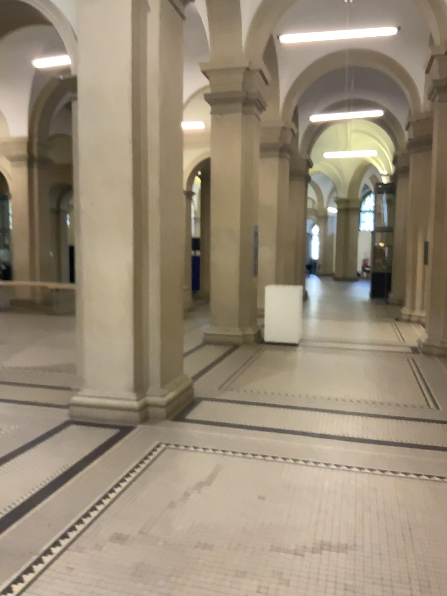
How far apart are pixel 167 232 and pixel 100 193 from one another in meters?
0.71

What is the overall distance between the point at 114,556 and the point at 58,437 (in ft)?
6.00

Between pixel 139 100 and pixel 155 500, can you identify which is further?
pixel 139 100

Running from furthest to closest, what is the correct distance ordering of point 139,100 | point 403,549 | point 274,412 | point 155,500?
point 274,412, point 139,100, point 155,500, point 403,549

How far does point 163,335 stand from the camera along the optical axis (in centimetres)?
480

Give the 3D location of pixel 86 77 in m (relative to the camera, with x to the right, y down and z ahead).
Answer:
(-1.24, -1.95, 4.57)

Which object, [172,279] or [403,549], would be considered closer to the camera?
[403,549]

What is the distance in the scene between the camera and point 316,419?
4.74 metres

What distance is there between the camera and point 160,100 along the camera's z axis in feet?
15.1

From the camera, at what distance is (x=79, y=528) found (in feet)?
9.39

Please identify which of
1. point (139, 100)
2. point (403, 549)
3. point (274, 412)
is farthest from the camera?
point (274, 412)

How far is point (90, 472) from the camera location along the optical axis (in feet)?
11.7

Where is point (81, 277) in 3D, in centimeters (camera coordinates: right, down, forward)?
(-133, -14, 475)

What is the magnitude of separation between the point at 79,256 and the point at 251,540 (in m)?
3.00

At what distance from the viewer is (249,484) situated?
3.43 metres

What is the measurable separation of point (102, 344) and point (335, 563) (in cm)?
289

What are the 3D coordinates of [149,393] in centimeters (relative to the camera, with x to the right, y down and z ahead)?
(-70, 97, 475)

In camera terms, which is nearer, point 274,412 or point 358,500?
point 358,500

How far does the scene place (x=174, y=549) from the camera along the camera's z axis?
2682mm

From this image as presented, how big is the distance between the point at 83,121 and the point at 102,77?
1.39 feet

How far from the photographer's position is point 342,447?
13.5 feet

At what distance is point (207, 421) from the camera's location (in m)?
4.69

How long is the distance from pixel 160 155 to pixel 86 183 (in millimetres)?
730
